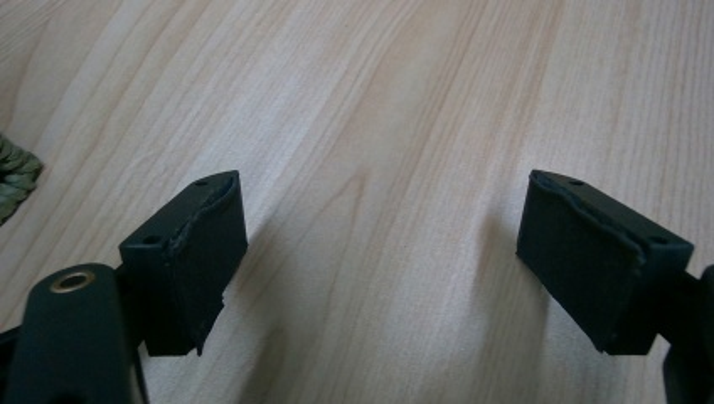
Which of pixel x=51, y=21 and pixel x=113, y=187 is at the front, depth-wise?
Pixel x=113, y=187.
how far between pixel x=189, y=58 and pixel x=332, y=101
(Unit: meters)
0.06 m.
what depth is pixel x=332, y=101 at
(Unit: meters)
0.12 m.
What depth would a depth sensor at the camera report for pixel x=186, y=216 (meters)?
0.07 m.
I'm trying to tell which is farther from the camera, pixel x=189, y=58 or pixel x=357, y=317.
Pixel x=189, y=58.
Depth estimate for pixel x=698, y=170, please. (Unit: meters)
0.11 m.
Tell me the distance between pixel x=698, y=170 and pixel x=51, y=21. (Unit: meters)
0.23 m.
